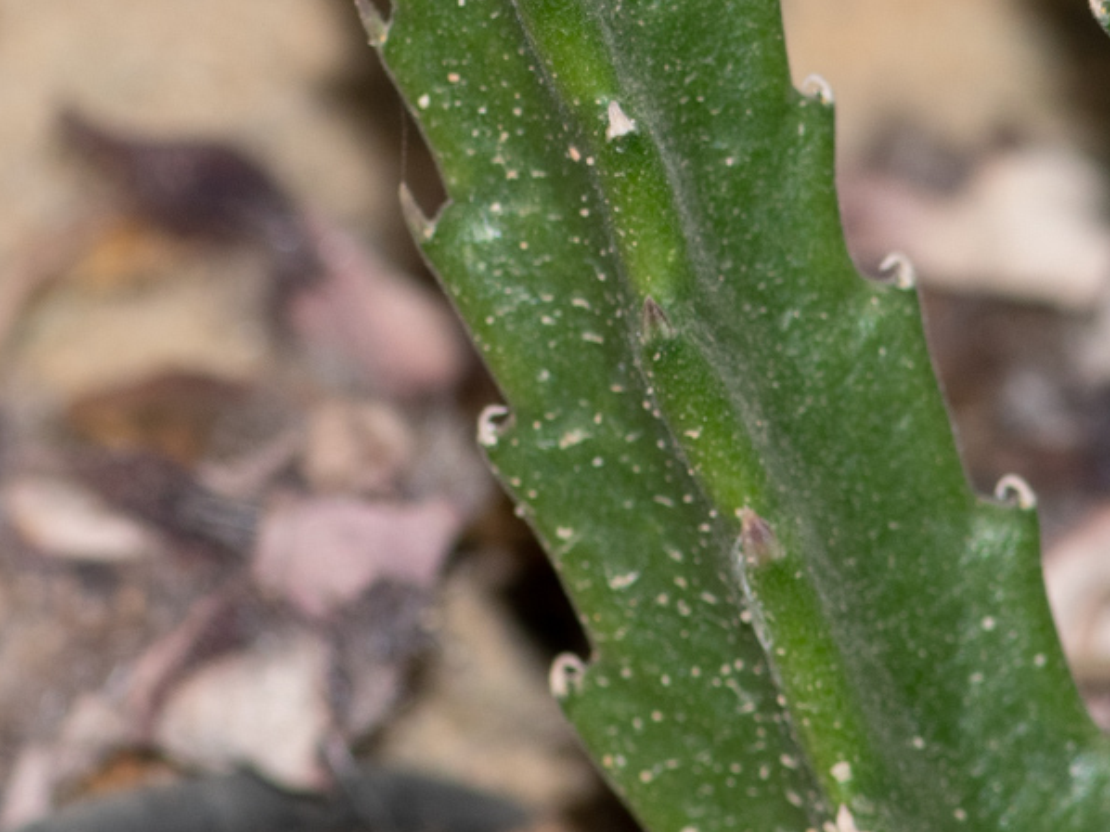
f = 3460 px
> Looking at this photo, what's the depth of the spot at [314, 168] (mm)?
324 mm
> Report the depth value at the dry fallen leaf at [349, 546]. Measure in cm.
28.4 cm
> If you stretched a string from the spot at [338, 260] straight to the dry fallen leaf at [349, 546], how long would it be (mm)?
33 mm
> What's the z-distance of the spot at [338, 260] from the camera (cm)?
31.0 cm
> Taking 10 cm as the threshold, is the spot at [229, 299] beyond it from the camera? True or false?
true
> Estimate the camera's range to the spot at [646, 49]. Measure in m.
0.240 m
